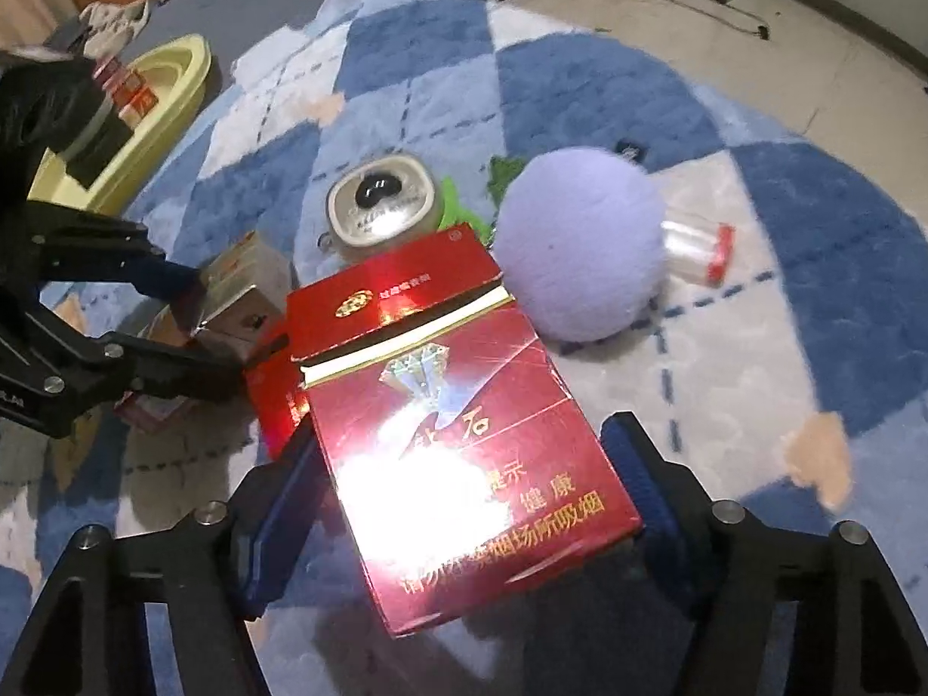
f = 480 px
Quick check: the red box located at [472, 475] wider than 10 centimetres? (Y/N) -> N
Which of these two is further from the camera: the lilac ball, the red box located at [472, 475]? -> The lilac ball lies farther out.
